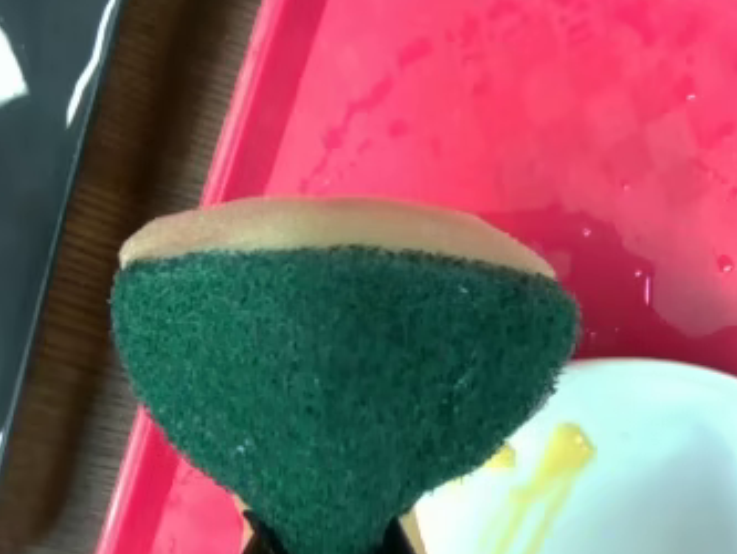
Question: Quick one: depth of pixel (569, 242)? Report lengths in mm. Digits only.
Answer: 186

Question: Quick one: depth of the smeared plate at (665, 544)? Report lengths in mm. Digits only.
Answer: 205

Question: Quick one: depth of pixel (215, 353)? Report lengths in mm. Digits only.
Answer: 75

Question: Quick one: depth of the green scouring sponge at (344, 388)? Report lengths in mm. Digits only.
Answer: 74

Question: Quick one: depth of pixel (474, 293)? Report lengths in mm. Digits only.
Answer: 76

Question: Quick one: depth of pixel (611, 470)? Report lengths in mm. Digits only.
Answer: 196

